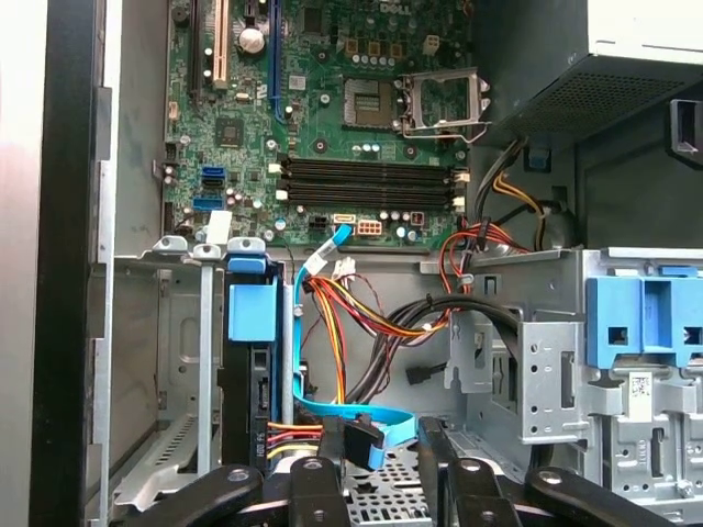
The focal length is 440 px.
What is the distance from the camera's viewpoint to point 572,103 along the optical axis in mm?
295

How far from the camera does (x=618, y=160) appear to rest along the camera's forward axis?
340 mm

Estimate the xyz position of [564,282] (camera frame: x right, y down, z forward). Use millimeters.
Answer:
(117, 7, 238)

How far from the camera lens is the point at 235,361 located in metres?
0.205

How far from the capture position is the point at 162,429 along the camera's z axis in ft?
1.079

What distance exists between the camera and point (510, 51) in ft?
1.030

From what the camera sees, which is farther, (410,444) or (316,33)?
(316,33)

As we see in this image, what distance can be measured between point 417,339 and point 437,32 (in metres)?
0.261

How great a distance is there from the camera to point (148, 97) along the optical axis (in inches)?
11.93

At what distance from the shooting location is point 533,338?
217mm

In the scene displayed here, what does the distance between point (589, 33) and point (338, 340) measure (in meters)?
0.231

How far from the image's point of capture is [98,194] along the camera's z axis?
7.27 inches

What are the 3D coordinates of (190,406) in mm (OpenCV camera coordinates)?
(-128, 110, 345)

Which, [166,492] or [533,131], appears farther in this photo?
[533,131]

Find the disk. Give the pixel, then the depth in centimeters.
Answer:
(252, 362), 20.7 centimeters

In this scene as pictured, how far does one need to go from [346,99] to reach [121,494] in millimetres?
308

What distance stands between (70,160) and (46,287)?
0.053 meters

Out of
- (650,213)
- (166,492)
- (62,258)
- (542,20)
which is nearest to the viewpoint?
(62,258)
